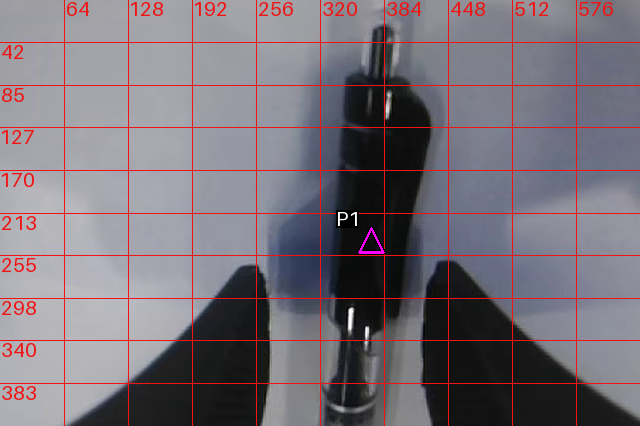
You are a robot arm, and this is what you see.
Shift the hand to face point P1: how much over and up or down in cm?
To point right at point P1, I need to shift 0.5 cm right and 1.2 cm up.
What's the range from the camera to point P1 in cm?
In camera coordinates, point P1 has a depth of 11.3 cm.
